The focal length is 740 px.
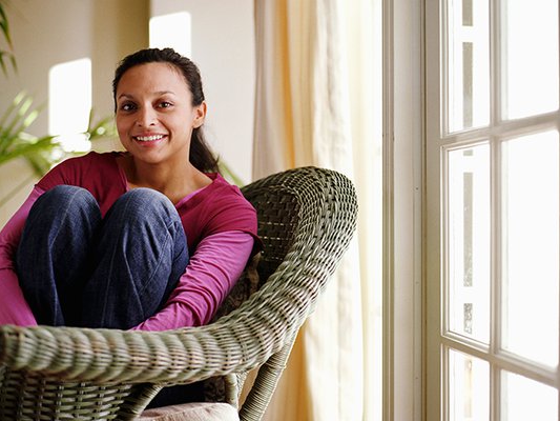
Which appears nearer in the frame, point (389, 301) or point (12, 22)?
point (389, 301)

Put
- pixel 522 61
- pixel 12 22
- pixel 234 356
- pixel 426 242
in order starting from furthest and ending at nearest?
1. pixel 12 22
2. pixel 426 242
3. pixel 522 61
4. pixel 234 356

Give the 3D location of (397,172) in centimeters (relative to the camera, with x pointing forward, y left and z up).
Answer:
(203, -32, 10)

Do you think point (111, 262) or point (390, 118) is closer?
point (111, 262)

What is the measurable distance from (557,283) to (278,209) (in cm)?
69

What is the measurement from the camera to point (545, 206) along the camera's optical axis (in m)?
1.44

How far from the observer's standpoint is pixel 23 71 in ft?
10.0

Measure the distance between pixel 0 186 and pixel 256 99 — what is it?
49.0 inches

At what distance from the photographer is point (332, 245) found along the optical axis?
1.50 metres

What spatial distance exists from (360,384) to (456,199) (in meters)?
0.61

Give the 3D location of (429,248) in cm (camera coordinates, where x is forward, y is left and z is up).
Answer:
(200, -40, -10)

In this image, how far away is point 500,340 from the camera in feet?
5.43

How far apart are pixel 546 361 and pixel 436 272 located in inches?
20.8

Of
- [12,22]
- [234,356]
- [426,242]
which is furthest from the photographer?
[12,22]

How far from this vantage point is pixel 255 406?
61.7 inches

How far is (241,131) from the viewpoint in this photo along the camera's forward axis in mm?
3076

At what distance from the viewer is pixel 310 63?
85.1 inches

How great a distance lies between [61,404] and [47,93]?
2.20m

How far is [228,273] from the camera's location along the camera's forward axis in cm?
150

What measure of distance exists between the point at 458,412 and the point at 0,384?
121 cm

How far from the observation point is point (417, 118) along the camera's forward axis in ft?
6.74

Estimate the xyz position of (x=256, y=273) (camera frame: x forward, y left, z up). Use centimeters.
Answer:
(168, 5, -14)

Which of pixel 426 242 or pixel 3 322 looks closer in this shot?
pixel 3 322
